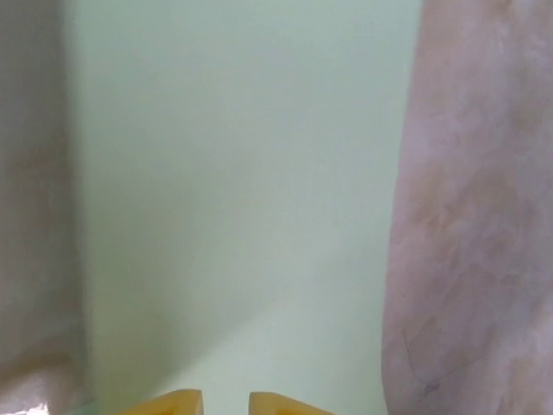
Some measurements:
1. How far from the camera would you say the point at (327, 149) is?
14.7 centimeters from the camera.
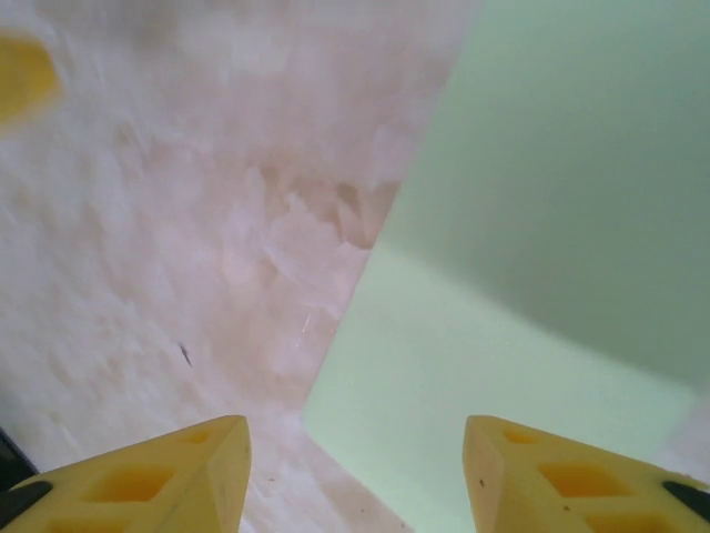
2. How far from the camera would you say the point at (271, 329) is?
18.0 centimeters from the camera.
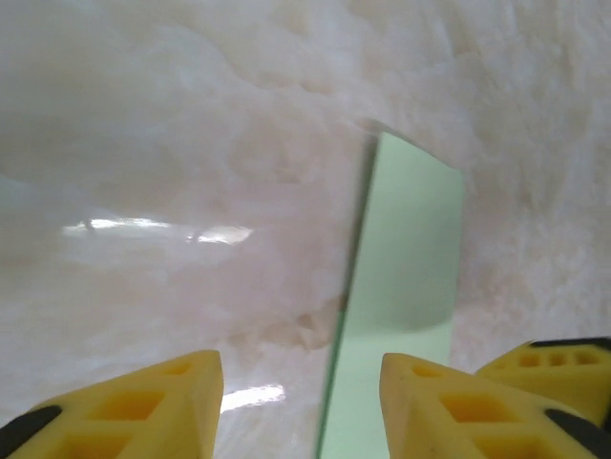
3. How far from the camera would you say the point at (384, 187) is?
21.1 centimeters from the camera.
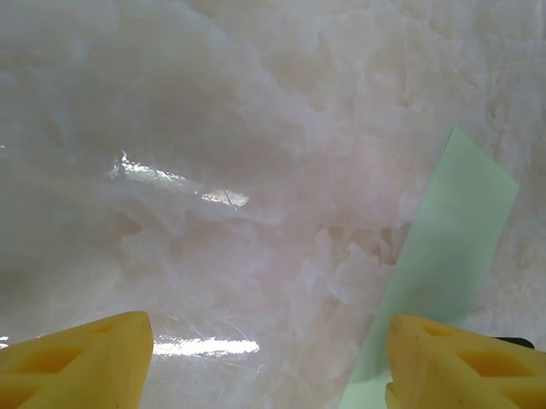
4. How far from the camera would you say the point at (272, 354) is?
15.8 centimeters from the camera.
